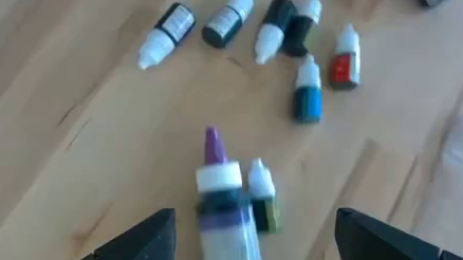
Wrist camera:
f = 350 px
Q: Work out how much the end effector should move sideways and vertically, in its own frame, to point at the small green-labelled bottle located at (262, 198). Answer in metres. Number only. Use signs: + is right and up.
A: 0.009, -0.041
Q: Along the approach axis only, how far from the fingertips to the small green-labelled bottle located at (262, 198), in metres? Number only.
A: 0.110
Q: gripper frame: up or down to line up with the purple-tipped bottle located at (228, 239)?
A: down
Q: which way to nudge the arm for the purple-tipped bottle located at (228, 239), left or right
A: left
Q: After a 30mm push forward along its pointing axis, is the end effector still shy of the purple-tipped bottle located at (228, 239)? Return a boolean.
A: True
